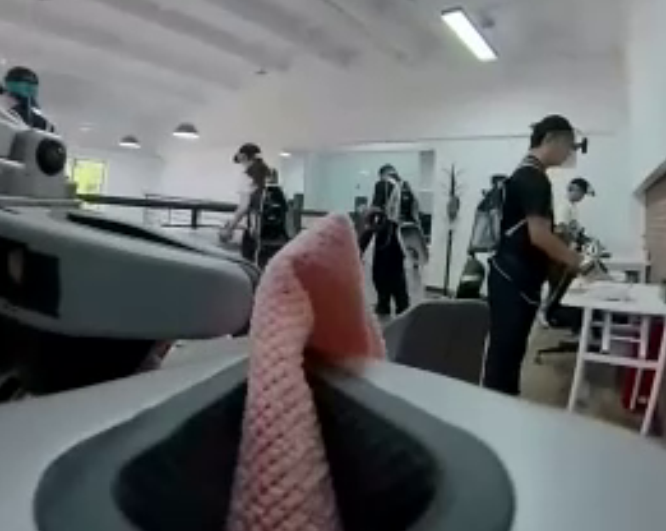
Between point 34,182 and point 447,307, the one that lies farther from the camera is point 447,307.
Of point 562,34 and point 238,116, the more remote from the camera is point 238,116.
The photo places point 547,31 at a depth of 11.3 ft.
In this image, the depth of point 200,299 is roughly 0.4 ft.
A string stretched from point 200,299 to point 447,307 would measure 4.3 ft.
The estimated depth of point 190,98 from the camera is 16.7 ft.
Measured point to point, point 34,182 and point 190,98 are 19.3 ft apart.
